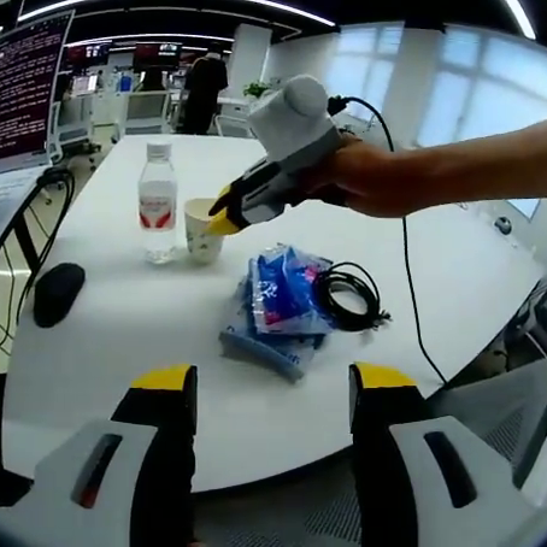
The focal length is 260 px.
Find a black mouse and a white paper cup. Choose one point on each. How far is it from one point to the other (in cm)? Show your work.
Black mouse: pixel (58, 287), depth ~ 23.6 cm
White paper cup: pixel (203, 246), depth ~ 34.9 cm
Difference in the image plane ~ 18.2 cm
Depth difference = 34.9 - 23.6 = 11.3 cm
Distance = sqrt(difference in the image plane**2 + depth difference**2) = sqrt(18.2**2 + 11.3**2) = 21.4 cm
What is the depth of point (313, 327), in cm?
28.3
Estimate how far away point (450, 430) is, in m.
0.049
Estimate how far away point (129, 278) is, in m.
0.313
